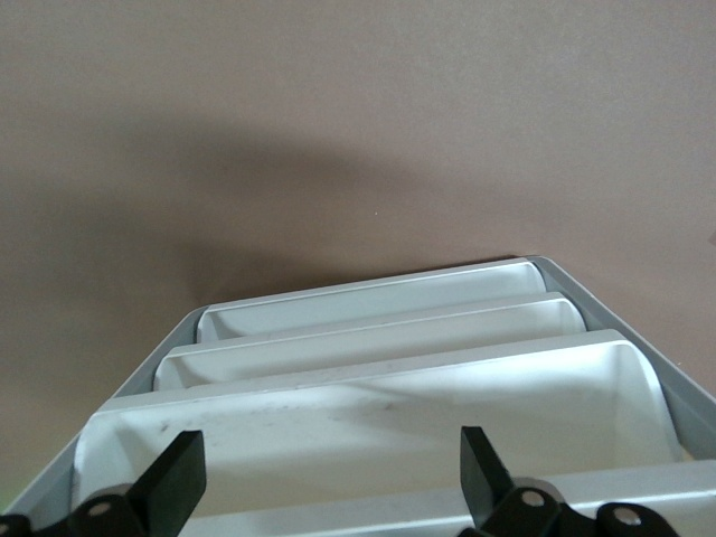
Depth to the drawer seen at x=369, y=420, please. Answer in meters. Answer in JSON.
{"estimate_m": 0.207}
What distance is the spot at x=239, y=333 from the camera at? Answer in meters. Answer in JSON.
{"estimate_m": 0.341}
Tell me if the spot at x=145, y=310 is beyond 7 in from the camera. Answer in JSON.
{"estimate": true}
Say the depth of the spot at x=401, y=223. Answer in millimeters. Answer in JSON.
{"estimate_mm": 327}
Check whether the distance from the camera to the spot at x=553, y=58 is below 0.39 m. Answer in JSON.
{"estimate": true}
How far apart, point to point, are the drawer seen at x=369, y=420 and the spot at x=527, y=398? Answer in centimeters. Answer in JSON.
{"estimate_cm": 7.4}
